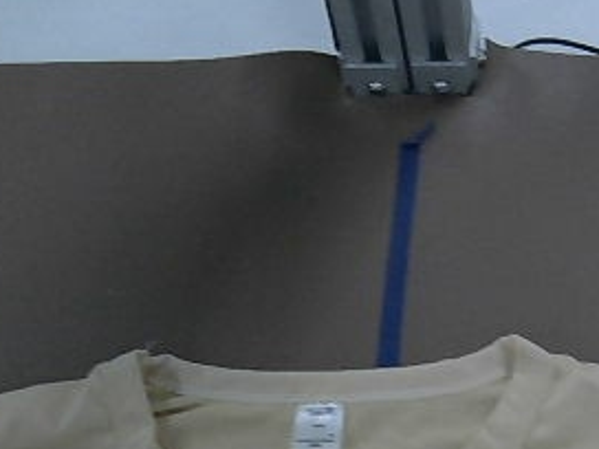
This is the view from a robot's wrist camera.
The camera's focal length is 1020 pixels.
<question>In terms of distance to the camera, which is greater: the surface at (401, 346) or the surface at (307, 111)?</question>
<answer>surface at (307, 111)</answer>
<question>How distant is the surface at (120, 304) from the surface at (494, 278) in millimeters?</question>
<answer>177</answer>
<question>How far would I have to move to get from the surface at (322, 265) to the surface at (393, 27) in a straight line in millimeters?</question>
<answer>116</answer>
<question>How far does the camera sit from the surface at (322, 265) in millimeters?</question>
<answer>482</answer>
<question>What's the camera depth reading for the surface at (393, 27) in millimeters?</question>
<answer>488</answer>
